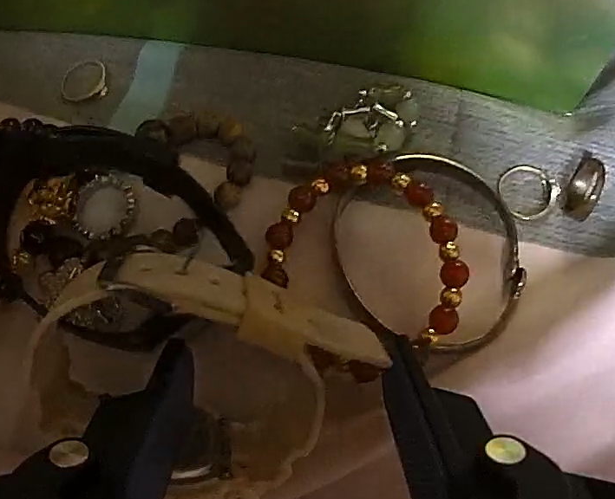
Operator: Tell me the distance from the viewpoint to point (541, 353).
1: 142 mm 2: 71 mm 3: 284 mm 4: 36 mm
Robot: 1
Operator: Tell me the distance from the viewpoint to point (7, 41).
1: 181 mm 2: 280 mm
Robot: 1
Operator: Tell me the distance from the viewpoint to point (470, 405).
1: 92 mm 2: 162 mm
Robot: 1
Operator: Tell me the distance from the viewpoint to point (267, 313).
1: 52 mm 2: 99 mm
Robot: 2
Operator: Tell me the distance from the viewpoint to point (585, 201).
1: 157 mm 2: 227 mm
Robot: 1
